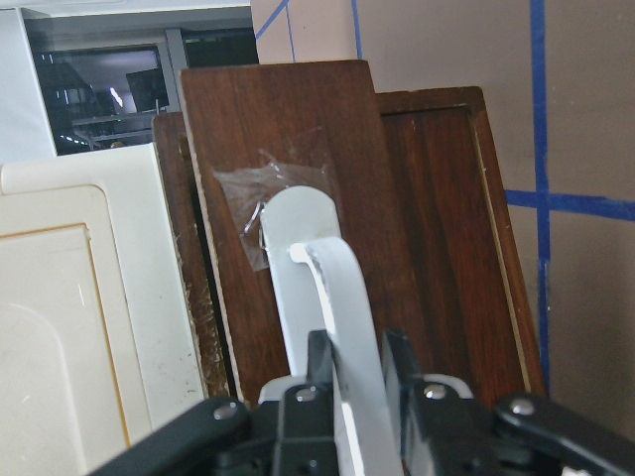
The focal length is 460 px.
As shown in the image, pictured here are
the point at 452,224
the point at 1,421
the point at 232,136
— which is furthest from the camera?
the point at 452,224

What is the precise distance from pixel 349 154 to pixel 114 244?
142mm

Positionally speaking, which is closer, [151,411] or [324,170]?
[324,170]

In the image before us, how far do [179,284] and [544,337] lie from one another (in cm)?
22.7

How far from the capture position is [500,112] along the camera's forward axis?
29.3cm

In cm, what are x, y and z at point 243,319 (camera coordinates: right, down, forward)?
(-3.2, 3.3, 18.4)

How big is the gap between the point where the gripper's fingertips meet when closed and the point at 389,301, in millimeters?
46

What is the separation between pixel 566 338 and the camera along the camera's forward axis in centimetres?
28.0

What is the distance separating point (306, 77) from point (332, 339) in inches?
4.39

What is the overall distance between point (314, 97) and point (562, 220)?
16.5cm

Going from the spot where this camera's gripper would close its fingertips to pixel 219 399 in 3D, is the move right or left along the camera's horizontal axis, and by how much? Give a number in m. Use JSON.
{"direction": "left", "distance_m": 0.035}

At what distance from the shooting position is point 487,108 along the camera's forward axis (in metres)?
0.30

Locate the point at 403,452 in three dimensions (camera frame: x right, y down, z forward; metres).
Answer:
(0.021, 0.057, 0.123)

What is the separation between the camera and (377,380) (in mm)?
142

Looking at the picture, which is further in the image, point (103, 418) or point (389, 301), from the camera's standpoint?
point (103, 418)

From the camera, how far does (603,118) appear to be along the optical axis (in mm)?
227

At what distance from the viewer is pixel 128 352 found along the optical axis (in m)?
0.25

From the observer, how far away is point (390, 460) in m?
0.14

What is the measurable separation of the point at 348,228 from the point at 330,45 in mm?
393

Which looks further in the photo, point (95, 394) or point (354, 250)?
point (95, 394)

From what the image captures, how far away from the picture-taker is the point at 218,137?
0.18 m

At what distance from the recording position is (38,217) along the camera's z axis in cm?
24.2

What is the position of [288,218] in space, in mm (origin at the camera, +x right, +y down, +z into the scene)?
(-14, -7, 177)

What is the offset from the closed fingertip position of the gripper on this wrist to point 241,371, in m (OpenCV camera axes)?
(-0.045, 0.015, 0.024)

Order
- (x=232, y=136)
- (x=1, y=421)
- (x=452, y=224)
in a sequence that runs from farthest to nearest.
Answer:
(x=452, y=224), (x=1, y=421), (x=232, y=136)

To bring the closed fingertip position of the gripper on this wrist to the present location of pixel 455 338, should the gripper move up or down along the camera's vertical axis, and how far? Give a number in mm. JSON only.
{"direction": "down", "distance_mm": 25}

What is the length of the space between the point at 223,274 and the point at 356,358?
69 mm
